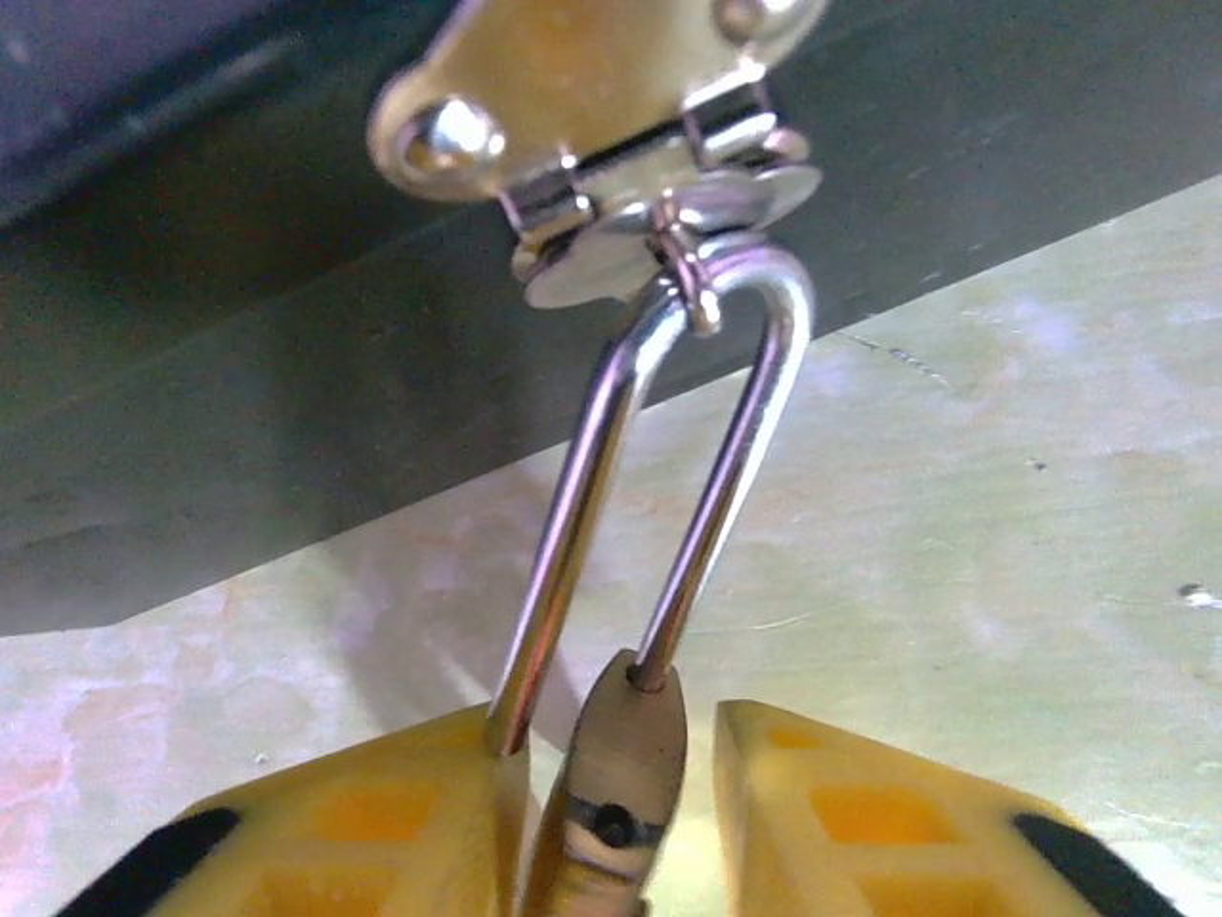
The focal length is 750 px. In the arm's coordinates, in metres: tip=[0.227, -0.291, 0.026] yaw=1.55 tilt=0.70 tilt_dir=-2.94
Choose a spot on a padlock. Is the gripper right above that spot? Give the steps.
Padlock: pixel (621, 767)
Spot straight below the gripper: (619, 692)
Offset right in the image ~ 0.003 m
Offset up in the image ~ -0.006 m
Image right, in the arm's axes = (cos(yaw), sin(yaw)) = (cos(1.55), sin(1.55)) = (0.021, 1.000)
Image up, in the arm's axes = (-sin(yaw), cos(yaw)) = (-1.000, 0.021)
Move = offset right * image right + offset up * image up = 0.003 * (0.021, 1.000) + (-0.006) * (-1.000, 0.021) = (0.006, 0.003) m
Target = tip + move = (0.227, -0.291) + (0.006, 0.003) = (0.233, -0.288) m
Length of the move = sqrt(0.006**2 + 0.003**2) = 0.007 m
Lined up (within 0.02 m)? 0.007 < 0.02, so yes
